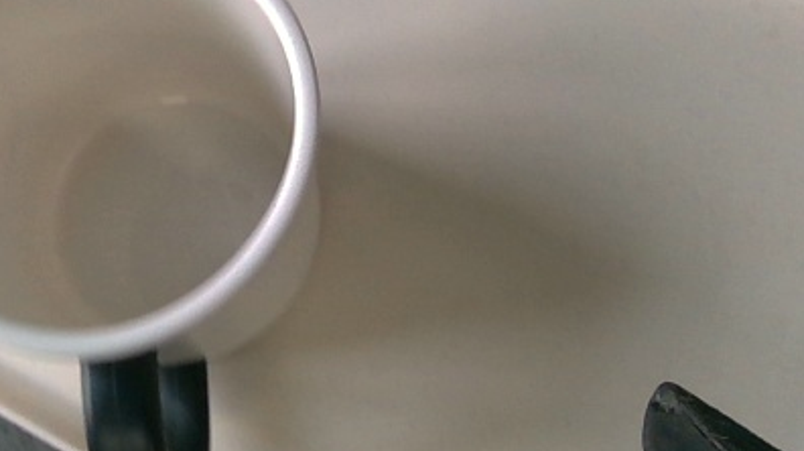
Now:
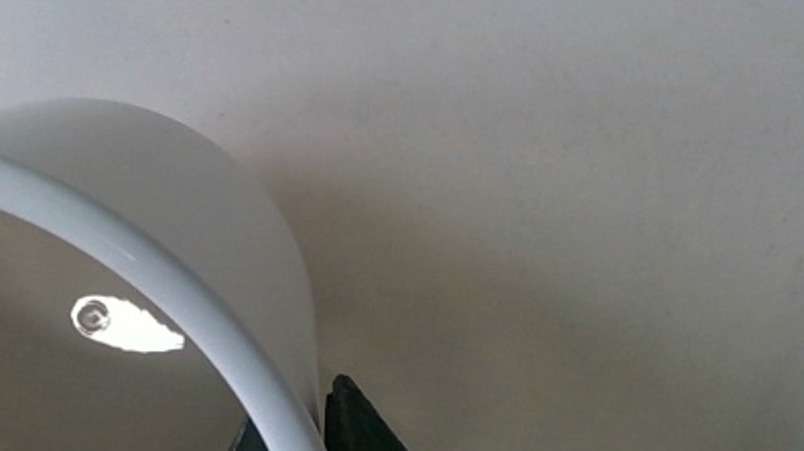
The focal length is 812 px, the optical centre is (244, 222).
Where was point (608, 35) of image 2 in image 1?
[645, 117]
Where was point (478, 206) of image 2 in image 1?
[554, 230]
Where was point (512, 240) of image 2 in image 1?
[580, 256]
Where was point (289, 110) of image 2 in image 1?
[416, 157]
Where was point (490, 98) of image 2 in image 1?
[562, 156]
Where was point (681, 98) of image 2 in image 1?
[701, 162]
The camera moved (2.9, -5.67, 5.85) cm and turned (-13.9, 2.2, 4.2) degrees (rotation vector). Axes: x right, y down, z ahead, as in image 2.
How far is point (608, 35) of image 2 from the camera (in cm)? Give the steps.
Same point in image 1: (645, 117)
Lens distortion: small
Corrected for the turn = (645, 117) rotated by (13.9, -2.2, -4.2) degrees = (616, -120)
Parallax in y = -120 - 35 = -155 px
Pixels from centre = -120 - 222 = -342 px
Depth = (focal length * move down - pixels from centre * move ahead) / parallax = (812 * (-5.67) - (-342) * 5.85) / (-155) = (-4604.04 - (-2000.7)) / (-155) = -2603.34 / (-155) = 16.8 cm
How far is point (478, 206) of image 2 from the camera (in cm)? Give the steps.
Same point in image 1: (554, 230)
Lens distortion: small
Corrected for the turn = (554, 230) rotated by (13.9, -2.2, -4.2) degrees = (520, 9)
Parallax in y = 9 - 206 = -197 px
Pixels from centre = 9 - 222 = -213 px
Depth = (focal length * move down - pixels from centre * move ahead) / parallax = (812 * (-5.67) - (-213) * 5.85) / (-197) = (-4604.04 - (-1246.05)) / (-197) = -3357.99 / (-197) = 17.0 cm
